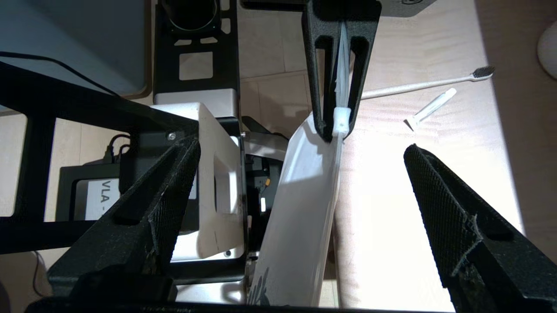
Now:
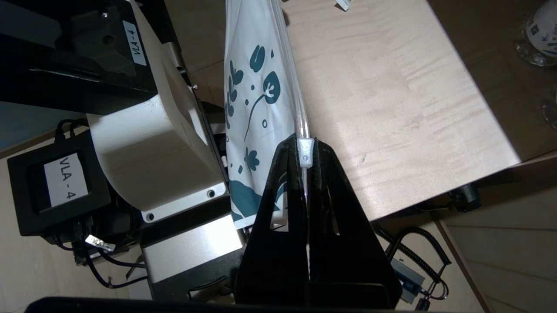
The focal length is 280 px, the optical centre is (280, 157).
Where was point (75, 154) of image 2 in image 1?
[117, 180]
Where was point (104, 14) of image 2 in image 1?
[171, 137]
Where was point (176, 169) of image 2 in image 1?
hidden
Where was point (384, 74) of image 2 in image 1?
hidden
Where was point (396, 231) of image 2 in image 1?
hidden
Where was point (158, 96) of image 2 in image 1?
[198, 232]
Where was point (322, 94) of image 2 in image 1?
[362, 213]
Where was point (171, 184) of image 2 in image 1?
hidden
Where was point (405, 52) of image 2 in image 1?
hidden
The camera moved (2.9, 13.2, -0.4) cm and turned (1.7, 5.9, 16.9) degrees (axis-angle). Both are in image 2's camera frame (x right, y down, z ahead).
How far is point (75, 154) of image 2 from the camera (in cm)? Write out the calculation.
Match in image 1: (117, 180)
Lens distortion: small
With the camera's turn undone = (117, 180) rotated by (-1.7, -5.9, -16.9) degrees = (92, 244)
Shift in y = 244 - 154 = 90 px
Pixels from centre = 244 - 157 = 87 px
Depth = (focal length × move down - pixels from centre × move ahead) / shift = (280 × 13.2 - 87 × (-0.4)) / 90 = (3696 - (-34.8)) / 90 = 3730.8 / 90 = 41.5 cm
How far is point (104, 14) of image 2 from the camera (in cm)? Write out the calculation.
Match in image 1: (171, 137)
Lens distortion: small
With the camera's turn undone = (171, 137) rotated by (-1.7, -5.9, -16.9) degrees = (137, 183)
Shift in y = 183 - 14 = 169 px
Pixels from centre = 183 - 157 = 26 px
Depth = (focal length × move down - pixels from centre × move ahead) / shift = (280 × 13.2 - 26 × (-0.4)) / 169 = (3696 - (-10.4)) / 169 = 3706.4 / 169 = 21.9 cm
